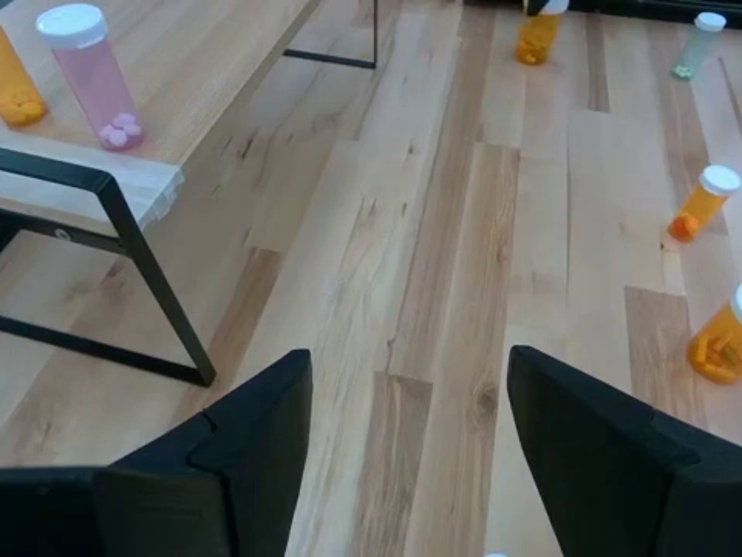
Q: For someone looking through this camera's viewfinder, is the small pink bottle located at (71,25) on their left or right?
A: Left.
Q: Looking at a transparency of this image from the side where it reads correctly, is the small pink bottle located at (71,25) to the right or left?
A: Left.
